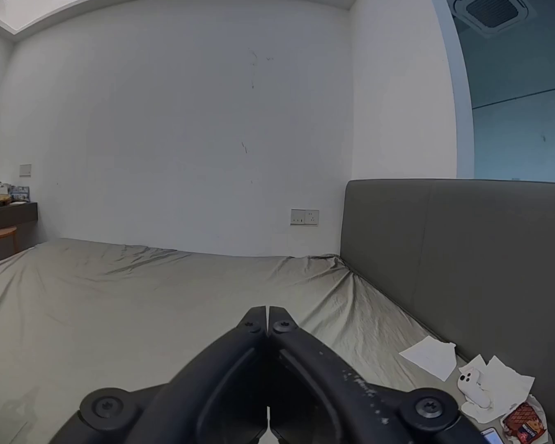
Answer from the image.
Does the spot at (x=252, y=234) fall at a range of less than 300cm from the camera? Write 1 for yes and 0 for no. 1
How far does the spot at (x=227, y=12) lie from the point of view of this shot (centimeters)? 113.2cm
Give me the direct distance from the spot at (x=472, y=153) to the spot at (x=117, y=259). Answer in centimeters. 166.6cm
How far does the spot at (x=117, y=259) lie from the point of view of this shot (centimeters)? 104.8cm
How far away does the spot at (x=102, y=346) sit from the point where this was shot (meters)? 0.445m
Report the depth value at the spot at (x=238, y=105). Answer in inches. 49.7in
